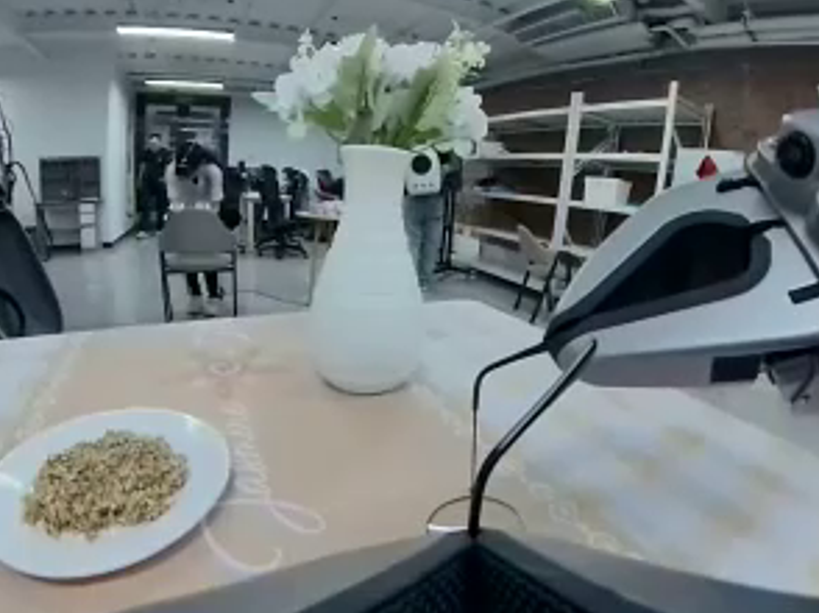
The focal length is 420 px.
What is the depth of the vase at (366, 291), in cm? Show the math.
Real size ≈ 20.0 cm
Endpoints: (366, 146), (366, 394)
Apparent size = 394 − 146 = 248 px
Distance = focal length × real size ÷ apparent size = 420 × 20.0 ÷ 248 = 33.9 cm
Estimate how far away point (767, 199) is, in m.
0.147
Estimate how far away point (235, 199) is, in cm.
479.7
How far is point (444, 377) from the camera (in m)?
0.406
